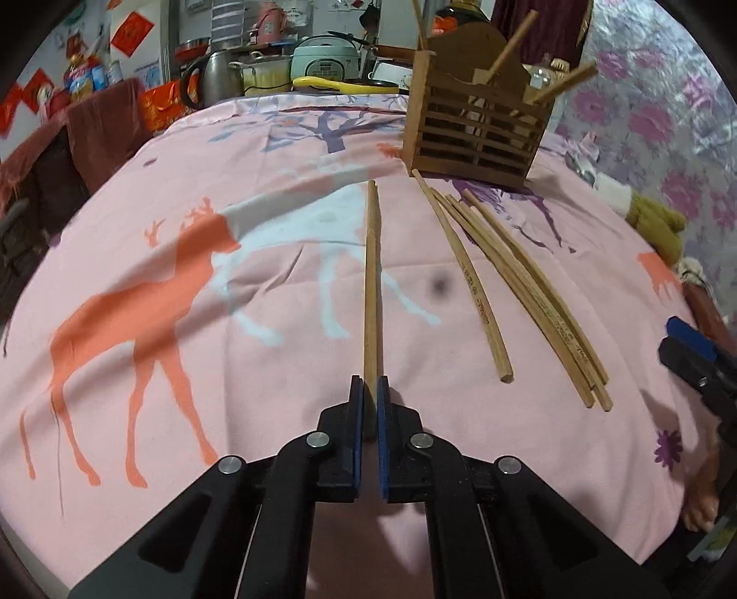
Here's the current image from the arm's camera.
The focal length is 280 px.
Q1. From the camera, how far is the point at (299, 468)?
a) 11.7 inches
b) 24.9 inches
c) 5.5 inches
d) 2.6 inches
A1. d) 2.6 inches

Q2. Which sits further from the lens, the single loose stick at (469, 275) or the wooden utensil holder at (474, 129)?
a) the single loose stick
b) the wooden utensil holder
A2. b) the wooden utensil holder

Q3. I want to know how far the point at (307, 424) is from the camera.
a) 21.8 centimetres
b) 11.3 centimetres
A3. b) 11.3 centimetres

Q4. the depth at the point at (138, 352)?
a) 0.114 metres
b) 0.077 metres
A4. a) 0.114 metres

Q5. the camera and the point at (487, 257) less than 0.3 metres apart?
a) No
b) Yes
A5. b) Yes

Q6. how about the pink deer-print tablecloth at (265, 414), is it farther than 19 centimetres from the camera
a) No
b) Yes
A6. a) No

